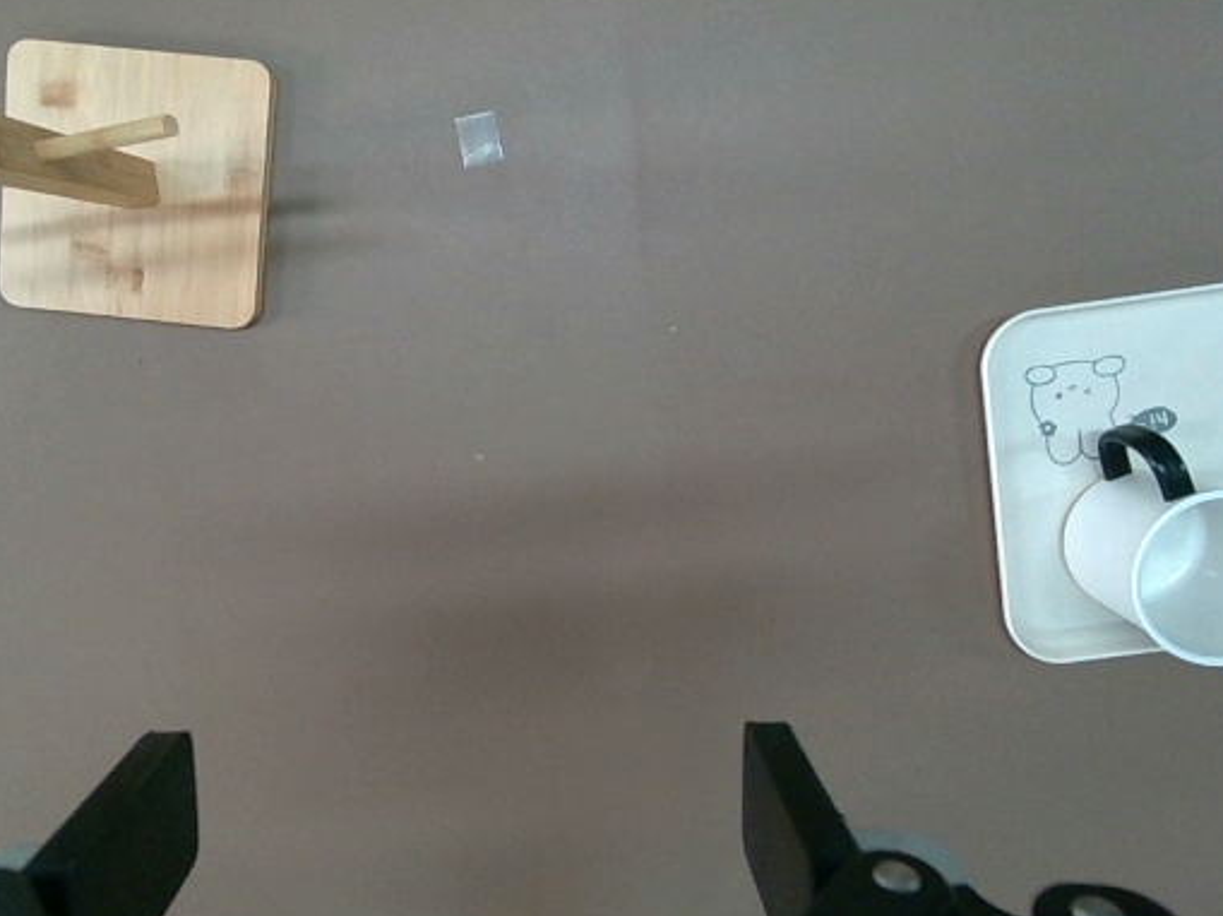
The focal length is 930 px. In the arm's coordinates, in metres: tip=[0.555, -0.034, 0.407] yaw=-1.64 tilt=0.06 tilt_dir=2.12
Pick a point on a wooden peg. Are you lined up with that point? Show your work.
Wooden peg: pixel (154, 128)
Going straight down, the gripper lands at: (552, 415)
Gap right in the image: about -0.173 m
Gap up in the image: about 0.153 m
Image right, in the arm's axes = (cos(yaw), sin(yaw)) = (cos(-1.64), sin(-1.64)) = (-0.069, -0.998)
Image up, in the arm's axes = (-sin(yaw), cos(yaw)) = (0.998, -0.069)
Move = gap right * image right + gap up * image up = -0.173 * (-0.069, -0.998) + 0.153 * (0.998, -0.069) = (0.165, 0.162) m
Target = tip + move = (0.555, -0.034) + (0.165, 0.162) = (0.720, 0.128) m
Length of the move = sqrt(0.165^2 + 0.162^2) = 0.231 m
Lined up (within 0.02 m)? 0.231 >= 0.02, so no
